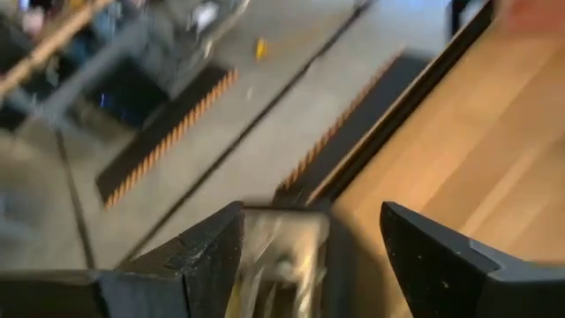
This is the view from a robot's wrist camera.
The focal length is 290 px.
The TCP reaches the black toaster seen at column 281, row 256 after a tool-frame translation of 1 centimeter left, 9 centimeters down and 8 centimeters forward.
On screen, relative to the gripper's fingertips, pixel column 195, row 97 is higher.
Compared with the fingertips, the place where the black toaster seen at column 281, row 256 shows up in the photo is lower.
